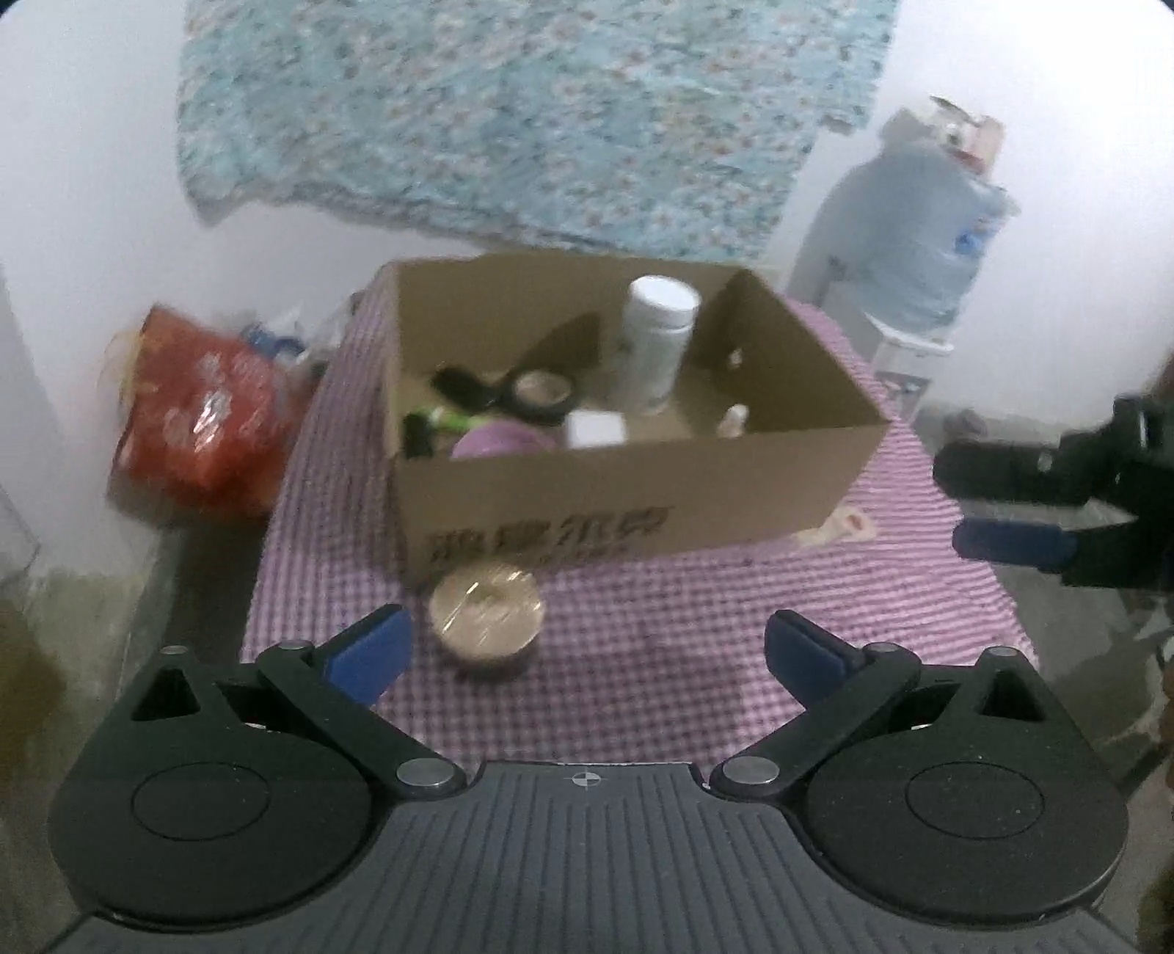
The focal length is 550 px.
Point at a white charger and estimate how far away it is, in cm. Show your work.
Position in the image: (595, 430)
Opposite edges: (564, 428), (626, 428)
Apparent size = 626 - 564 = 62 px
True size ≈ 4.3 cm
Distance = focal length * true size / apparent size = 550 * 4.3 / 62 = 38.1 cm
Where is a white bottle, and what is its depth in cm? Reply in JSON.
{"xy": [657, 346], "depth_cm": 38.1}
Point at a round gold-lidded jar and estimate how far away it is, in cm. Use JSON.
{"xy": [486, 613], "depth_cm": 25.7}
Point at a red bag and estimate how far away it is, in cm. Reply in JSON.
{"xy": [199, 419], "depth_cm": 59.5}
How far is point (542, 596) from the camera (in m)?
0.311
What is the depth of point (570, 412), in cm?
38.2
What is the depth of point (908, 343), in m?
0.982
